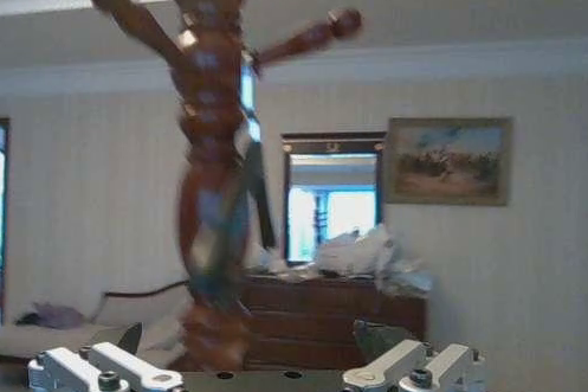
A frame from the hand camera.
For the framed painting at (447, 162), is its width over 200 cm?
nope
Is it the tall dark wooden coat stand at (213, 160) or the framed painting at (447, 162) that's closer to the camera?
the tall dark wooden coat stand
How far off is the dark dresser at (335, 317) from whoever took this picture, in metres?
2.950 m
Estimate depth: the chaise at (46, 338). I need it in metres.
3.215 m
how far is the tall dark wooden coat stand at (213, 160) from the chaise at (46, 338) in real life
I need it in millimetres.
3114 mm
